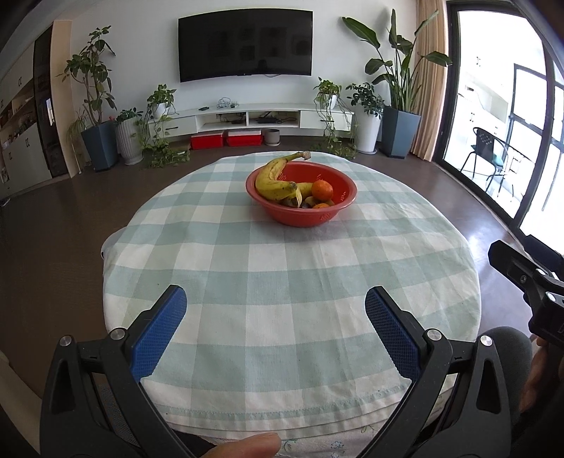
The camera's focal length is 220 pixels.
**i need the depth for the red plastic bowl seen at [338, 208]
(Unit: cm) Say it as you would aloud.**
Thirty-one centimetres

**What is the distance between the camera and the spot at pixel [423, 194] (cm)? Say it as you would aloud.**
One hundred forty-eight centimetres

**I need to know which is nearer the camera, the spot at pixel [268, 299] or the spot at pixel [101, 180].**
The spot at pixel [268, 299]

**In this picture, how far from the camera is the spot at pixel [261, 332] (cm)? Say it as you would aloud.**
Twenty-two centimetres

